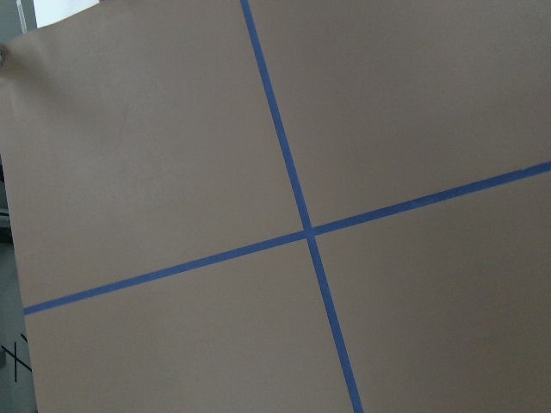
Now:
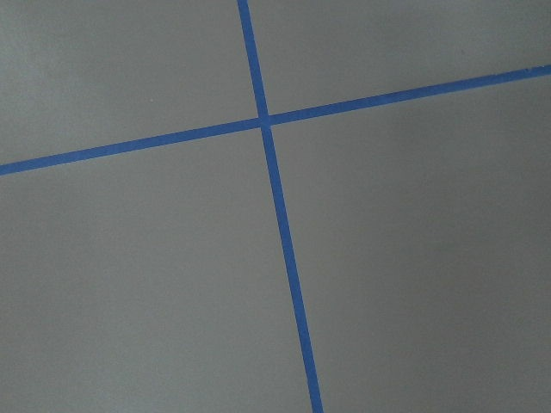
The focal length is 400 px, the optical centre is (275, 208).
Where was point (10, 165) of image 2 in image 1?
[115, 284]
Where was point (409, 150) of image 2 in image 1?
[443, 248]
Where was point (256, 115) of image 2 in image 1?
[301, 229]
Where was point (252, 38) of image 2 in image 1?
[293, 163]
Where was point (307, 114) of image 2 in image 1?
[345, 224]
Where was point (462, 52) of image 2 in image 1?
[484, 153]
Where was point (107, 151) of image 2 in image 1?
[185, 268]
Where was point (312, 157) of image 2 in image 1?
[354, 261]
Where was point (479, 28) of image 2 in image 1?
[498, 129]
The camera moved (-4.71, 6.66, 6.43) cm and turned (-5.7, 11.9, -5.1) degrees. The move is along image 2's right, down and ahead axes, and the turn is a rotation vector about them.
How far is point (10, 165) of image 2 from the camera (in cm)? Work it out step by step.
Match in image 1: (115, 284)
Lens distortion: small
Without the rotation = (115, 284) rotated by (5.7, -11.9, 5.1) degrees = (6, 230)
Parallax in y = 230 - 165 = 65 px
Pixels from centre = 230 - 208 = 22 px
Depth = (focal length * move down - pixels from centre * move ahead) / parallax = (400 * 6.66 - 22 * 6.43) / 65 = (2664 - 141.46) / 65 = 2522.54 / 65 = 38.8 cm
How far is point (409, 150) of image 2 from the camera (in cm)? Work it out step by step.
Match in image 1: (443, 248)
Lens distortion: small
Without the rotation = (443, 248) rotated by (5.7, -11.9, 5.1) degrees = (349, 217)
Parallax in y = 217 - 150 = 67 px
Pixels from centre = 217 - 208 = 9 px
Depth = (focal length * move down - pixels from centre * move ahead) / parallax = (400 * 6.66 - 9 * 6.43) / 67 = (2664 - 57.87) / 67 = 2606.13 / 67 = 38.9 cm
